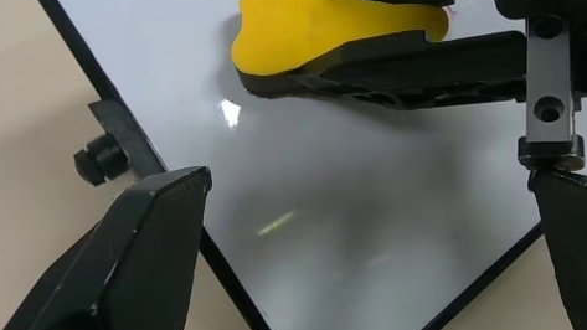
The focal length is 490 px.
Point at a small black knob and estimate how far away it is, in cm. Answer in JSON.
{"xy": [102, 161], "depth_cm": 13.5}
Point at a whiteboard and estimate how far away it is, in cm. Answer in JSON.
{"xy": [355, 215], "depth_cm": 15.0}
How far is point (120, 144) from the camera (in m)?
0.135
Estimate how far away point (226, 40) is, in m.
0.157
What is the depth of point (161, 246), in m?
0.076
